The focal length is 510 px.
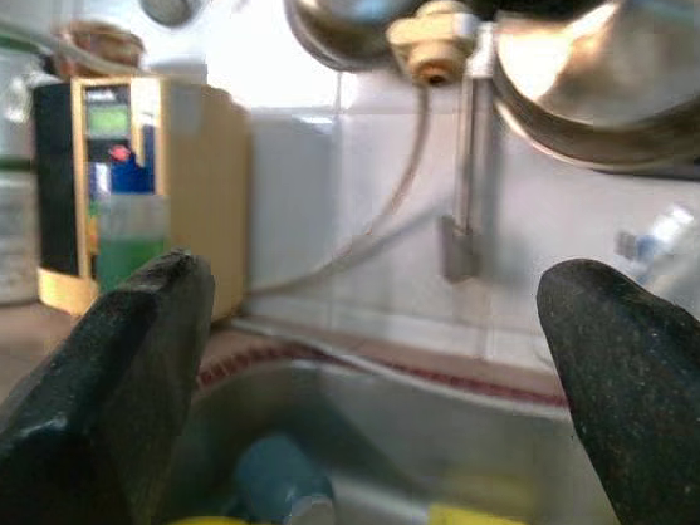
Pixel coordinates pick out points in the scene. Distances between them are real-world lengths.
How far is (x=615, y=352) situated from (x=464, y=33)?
326mm

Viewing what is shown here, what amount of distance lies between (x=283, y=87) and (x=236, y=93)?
7.3cm

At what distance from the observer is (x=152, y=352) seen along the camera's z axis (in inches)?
2.69

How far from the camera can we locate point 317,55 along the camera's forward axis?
577 mm

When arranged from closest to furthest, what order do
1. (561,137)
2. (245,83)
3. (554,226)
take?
(561,137) → (554,226) → (245,83)

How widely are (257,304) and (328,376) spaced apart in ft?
0.60

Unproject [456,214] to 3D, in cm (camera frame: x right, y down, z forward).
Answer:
(11.9, -5.4, 56.8)

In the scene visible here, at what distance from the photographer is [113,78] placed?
1.725 feet

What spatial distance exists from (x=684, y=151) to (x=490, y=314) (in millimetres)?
241

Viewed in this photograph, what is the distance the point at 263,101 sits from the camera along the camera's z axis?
26.12 inches

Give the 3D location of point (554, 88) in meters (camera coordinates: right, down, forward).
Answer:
(0.185, -0.158, 0.459)

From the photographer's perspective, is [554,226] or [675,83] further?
[554,226]

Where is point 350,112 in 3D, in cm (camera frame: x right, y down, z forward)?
(0.0, -18.4, 61.5)

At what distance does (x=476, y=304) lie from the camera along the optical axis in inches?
22.65

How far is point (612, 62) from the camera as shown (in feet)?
1.40

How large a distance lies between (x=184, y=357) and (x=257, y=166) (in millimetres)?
620

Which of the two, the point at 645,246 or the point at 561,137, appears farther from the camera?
the point at 561,137

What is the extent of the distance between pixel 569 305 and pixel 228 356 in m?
0.50

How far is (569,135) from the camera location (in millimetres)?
468

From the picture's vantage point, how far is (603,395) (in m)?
0.08

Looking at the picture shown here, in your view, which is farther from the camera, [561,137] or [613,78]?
[561,137]

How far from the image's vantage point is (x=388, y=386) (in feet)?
1.75

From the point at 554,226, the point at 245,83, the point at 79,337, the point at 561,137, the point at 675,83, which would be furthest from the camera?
the point at 245,83
